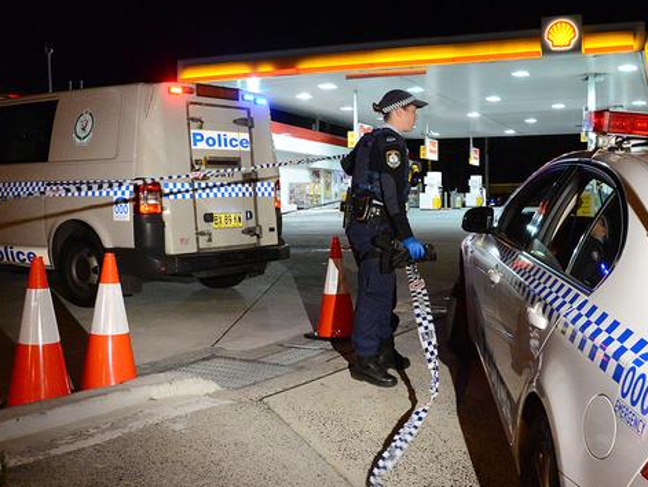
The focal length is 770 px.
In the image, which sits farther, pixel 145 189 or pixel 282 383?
pixel 145 189

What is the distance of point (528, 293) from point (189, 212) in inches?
185

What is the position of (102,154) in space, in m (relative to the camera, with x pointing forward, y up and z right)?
(7.17, 0.84, -2.10)

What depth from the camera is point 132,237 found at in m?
6.99

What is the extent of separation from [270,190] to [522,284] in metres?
5.30

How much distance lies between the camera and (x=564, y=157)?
367 cm

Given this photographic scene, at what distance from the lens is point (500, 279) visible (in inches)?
142

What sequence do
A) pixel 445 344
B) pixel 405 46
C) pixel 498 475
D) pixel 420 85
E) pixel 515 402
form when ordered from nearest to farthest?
pixel 515 402
pixel 498 475
pixel 445 344
pixel 405 46
pixel 420 85

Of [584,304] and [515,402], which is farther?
[515,402]

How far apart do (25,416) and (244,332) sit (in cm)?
292

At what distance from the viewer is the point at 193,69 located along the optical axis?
748 inches

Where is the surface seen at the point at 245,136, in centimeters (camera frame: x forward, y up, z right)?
(800, 112, -82)

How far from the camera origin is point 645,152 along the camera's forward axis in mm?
2967

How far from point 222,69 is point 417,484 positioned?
53.1 feet

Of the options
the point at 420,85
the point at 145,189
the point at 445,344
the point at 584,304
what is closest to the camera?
the point at 584,304

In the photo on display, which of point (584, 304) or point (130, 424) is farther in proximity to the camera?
point (130, 424)

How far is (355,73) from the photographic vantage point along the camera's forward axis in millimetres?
18924

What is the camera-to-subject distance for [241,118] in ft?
26.1

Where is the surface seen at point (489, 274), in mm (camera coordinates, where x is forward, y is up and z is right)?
(3949, -158, 838)

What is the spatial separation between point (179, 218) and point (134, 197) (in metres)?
0.46

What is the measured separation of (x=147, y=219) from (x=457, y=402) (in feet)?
11.7

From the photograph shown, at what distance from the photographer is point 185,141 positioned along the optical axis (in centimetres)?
730

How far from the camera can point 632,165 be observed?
2739mm
